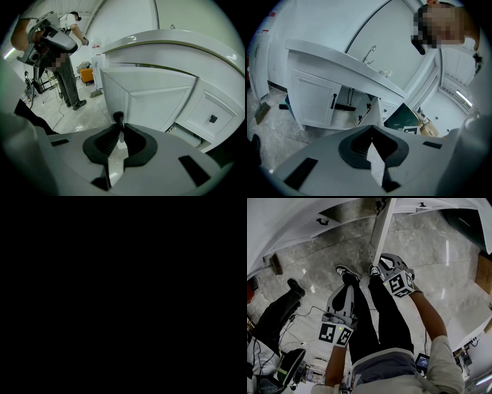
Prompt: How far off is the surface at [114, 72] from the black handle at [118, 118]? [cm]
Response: About 8.2 cm

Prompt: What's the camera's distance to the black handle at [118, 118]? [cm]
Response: About 10.8 cm

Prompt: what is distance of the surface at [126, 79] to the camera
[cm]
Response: About 8.7 cm

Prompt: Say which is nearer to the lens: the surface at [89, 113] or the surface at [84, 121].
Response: The surface at [84, 121]

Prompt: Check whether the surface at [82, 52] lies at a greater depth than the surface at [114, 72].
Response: Yes

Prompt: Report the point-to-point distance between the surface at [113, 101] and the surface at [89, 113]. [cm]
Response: About 91.6 cm

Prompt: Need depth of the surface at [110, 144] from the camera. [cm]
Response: About 7.8 cm

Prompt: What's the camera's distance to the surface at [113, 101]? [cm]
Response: About 10.1 cm

